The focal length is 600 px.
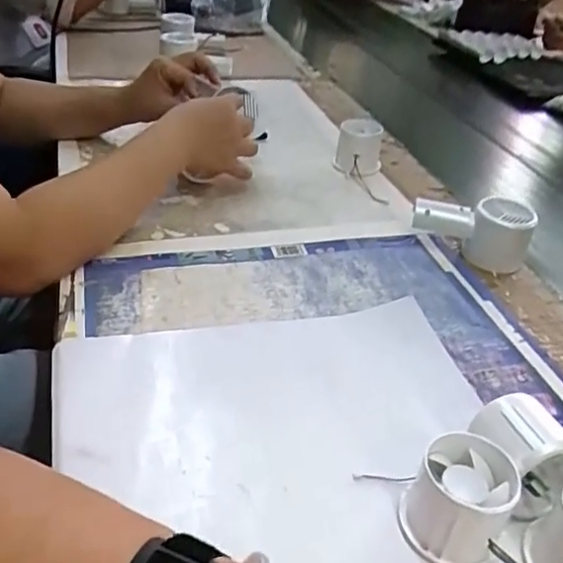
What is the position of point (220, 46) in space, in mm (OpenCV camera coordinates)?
(-105, -401, 1022)

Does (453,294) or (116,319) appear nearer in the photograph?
(116,319)

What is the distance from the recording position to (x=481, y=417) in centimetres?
37.7

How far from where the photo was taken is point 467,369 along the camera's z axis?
0.472m

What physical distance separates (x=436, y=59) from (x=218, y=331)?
3.884 ft

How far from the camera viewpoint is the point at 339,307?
0.518 m

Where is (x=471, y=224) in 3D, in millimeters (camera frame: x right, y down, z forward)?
(182, -55, 582)

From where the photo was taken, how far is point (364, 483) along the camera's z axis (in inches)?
14.72

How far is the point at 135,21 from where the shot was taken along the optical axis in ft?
3.869

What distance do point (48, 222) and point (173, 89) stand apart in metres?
0.284

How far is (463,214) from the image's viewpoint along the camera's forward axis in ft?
1.923

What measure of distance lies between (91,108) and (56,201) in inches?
10.15

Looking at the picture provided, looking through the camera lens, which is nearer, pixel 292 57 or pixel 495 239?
pixel 495 239

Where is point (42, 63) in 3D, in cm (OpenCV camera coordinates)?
(-46.7, -42.4, 115.7)

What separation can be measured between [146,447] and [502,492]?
0.682 ft

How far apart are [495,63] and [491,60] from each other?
2.0 centimetres

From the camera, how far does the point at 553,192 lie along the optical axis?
1332 mm

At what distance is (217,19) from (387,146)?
0.562 metres

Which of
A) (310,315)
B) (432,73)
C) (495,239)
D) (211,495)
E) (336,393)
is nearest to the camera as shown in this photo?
(211,495)

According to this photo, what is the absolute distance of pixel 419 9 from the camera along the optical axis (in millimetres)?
1600

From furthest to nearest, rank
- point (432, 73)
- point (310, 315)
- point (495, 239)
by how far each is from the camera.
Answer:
point (432, 73) → point (495, 239) → point (310, 315)

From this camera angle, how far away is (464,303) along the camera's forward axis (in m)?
0.537

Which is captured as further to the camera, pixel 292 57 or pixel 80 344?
pixel 292 57
